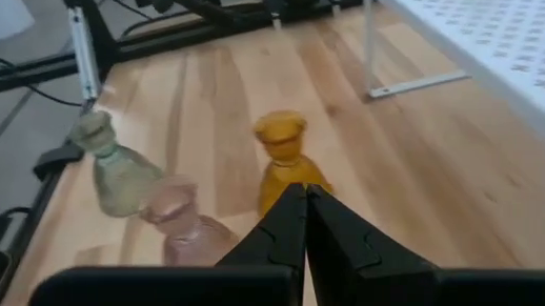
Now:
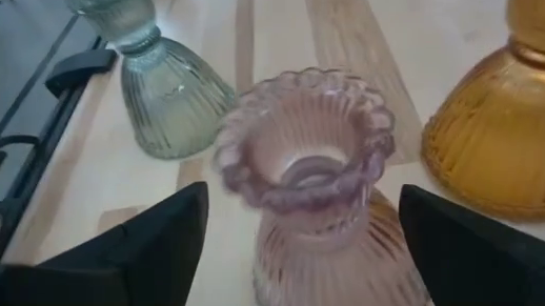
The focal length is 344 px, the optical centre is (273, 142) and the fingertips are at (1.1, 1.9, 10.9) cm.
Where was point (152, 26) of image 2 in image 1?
[113, 142]
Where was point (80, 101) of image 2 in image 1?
[59, 181]
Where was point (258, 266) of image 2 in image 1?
[161, 258]
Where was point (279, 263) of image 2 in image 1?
[169, 254]
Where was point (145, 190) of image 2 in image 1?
[106, 236]
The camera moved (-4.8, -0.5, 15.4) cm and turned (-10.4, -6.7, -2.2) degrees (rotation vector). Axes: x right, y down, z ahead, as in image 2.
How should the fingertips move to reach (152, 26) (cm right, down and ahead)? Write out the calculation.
Match in image 1: (113, 142)
Lens distortion: small
With the camera's turn undone = (113, 142) rotated by (10.4, 6.7, 2.2) degrees = (159, 75)
Shift in y = 75 - 26 = 49 px
Pixels from centre = 75 - 142 = -67 px
Depth = (focal length * move down - pixels from centre * move ahead) / shift = (344 * (-0.5) - (-67) * 15.4) / 49 = (-172 - (-1031.8)) / 49 = 859.8 / 49 = 17.5 cm
Right of the camera = (x - centre x) * depth / focal length = (152 - 273) * 17.5 / 344 = -6.2 cm
Down from the camera = (y - centre y) * depth / focal length = (26 - 142) * 17.5 / 344 = -5.9 cm
Offset = (right, down, depth) - fingertips = (-6.2, -5.9, 17.5) - (1.1, 1.9, 10.9) = (-7.3, -7.8, 6.6) cm
Between the fingers? no
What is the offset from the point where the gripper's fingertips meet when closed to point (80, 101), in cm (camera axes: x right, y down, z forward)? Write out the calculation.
Match in image 1: (59, 181)
Lens distortion: small
With the camera's turn undone = (59, 181) rotated by (10.4, 6.7, 2.2) degrees = (112, 111)
Shift in x = 112 - 80 = 32 px
Pixels from centre = 112 - 273 = -161 px
Depth = (focal length * move right - pixels from centre * move ahead) / shift = (344 * (-4.8) - (-161) * 15.4) / 32 = (-1651.2 - (-2479.4)) / 32 = 828.2 / 32 = 25.9 cm
Right of the camera = (x - centre x) * depth / focal length = (80 - 273) * 25.9 / 344 = -14.5 cm
Down from the camera = (y - centre y) * depth / focal length = (101 - 142) * 25.9 / 344 = -3.1 cm
Offset = (right, down, depth) - fingertips = (-14.5, -3.1, 25.9) - (1.1, 1.9, 10.9) = (-15.6, -5.0, 15.0) cm
Between the fingers? no
